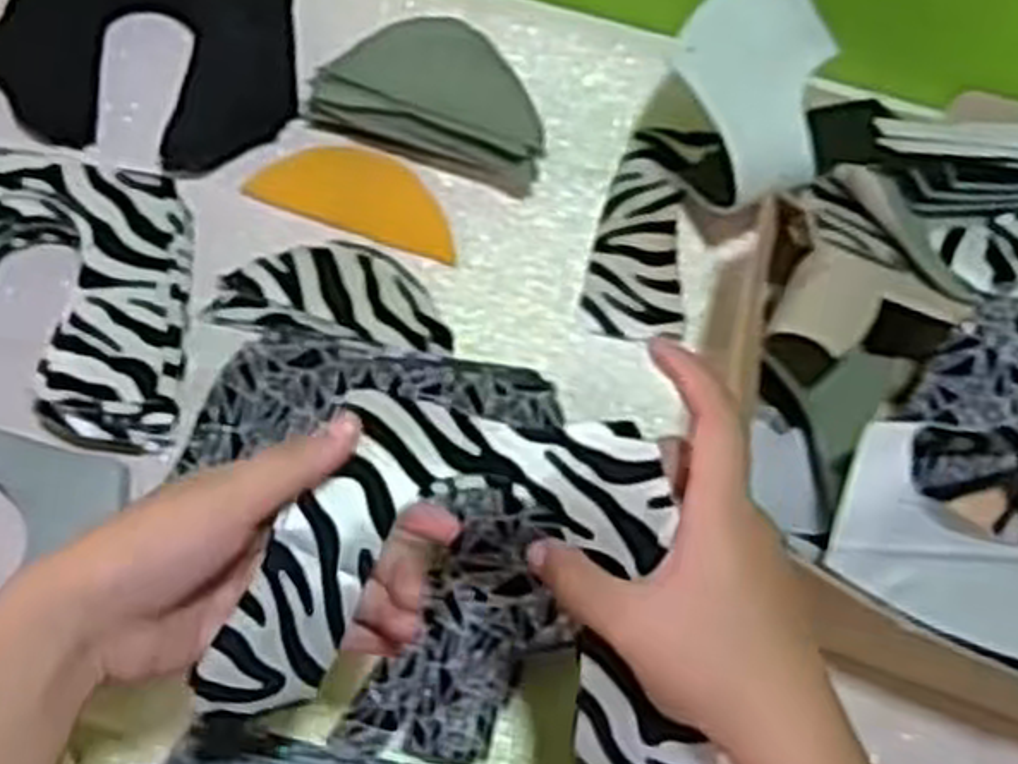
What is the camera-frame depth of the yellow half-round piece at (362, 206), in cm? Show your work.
Edge pixels: (244, 181), (456, 254)
Real size across the line of sight ≈ 11.7 cm
Apparent size = sqrt((456 - 244)^2 + (254 - 181)^2) = 224 px
Focal length ≈ 1320 px
Distance = focal length * real size / apparent size = 1320 * 11.7 / 224 = 68.9 cm
